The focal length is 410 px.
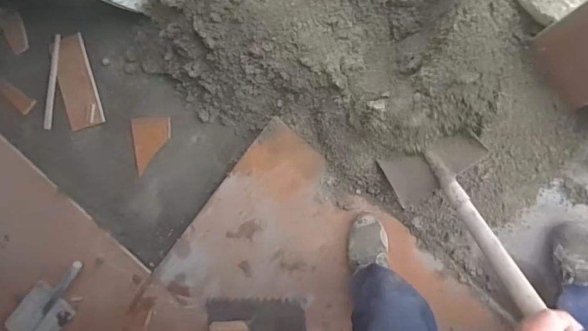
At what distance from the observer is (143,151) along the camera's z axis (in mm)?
1197

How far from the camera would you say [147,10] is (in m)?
1.045

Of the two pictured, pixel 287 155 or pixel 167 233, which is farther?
pixel 167 233

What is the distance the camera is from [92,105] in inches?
46.71

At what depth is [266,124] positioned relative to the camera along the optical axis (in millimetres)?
1070

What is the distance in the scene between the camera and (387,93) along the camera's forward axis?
866 millimetres

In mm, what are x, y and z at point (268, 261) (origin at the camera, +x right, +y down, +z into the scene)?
(-67, 257, 1128)

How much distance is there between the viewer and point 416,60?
0.888 meters

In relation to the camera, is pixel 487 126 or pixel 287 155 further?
pixel 287 155

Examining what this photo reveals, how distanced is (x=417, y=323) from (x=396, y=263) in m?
0.432

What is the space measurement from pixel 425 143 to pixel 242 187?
486 millimetres

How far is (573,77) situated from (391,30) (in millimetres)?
422

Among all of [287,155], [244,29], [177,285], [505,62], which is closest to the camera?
[505,62]

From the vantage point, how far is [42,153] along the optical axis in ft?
3.887

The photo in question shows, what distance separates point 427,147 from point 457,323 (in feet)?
1.517

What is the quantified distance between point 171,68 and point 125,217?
44.4 cm

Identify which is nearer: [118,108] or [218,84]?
[218,84]

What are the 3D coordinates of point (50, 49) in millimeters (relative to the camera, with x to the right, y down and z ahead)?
(-687, -330, 1187)

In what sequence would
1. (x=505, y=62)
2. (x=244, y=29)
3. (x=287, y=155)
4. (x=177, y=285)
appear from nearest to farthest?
(x=505, y=62), (x=244, y=29), (x=287, y=155), (x=177, y=285)

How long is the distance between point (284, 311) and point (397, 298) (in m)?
0.552

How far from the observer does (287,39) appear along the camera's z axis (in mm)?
934

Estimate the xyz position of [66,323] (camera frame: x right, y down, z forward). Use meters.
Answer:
(-0.628, 0.436, 1.217)

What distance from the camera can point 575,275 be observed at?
903 millimetres
